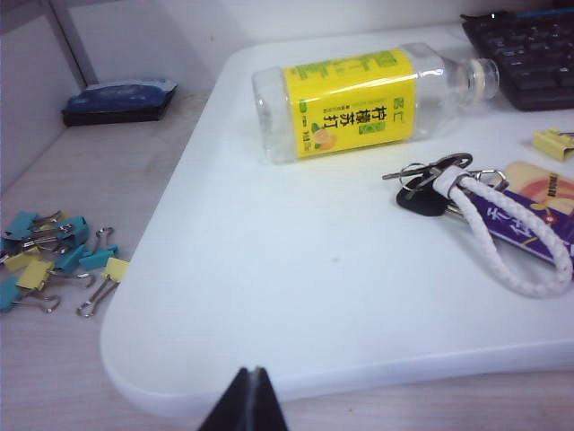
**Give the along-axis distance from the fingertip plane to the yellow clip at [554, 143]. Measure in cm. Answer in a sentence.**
The forward offset of the yellow clip at [554, 143] from the gripper's fingertips along the approach axis is 19 cm.

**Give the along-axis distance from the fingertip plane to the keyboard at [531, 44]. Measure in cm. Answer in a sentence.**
The forward offset of the keyboard at [531, 44] from the gripper's fingertips along the approach axis is 31 cm.

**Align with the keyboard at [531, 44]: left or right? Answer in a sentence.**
To grasp the keyboard at [531, 44], the jaws have to slide right.

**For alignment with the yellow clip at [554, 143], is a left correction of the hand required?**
No

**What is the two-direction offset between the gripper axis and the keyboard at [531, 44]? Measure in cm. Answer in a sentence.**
The alignment correction needed for the keyboard at [531, 44] in the gripper's frame is 21 cm right and 4 cm up.

